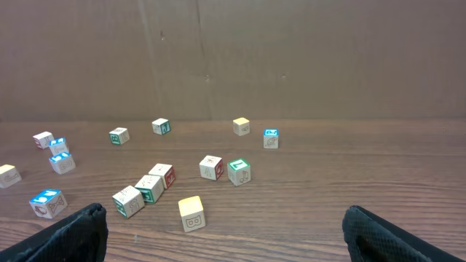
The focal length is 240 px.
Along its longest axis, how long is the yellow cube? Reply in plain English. It's about 1.7 inches long.
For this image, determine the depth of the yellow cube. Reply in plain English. About 12.1 inches from the camera.
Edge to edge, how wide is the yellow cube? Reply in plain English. I'd estimate 1.1 inches.
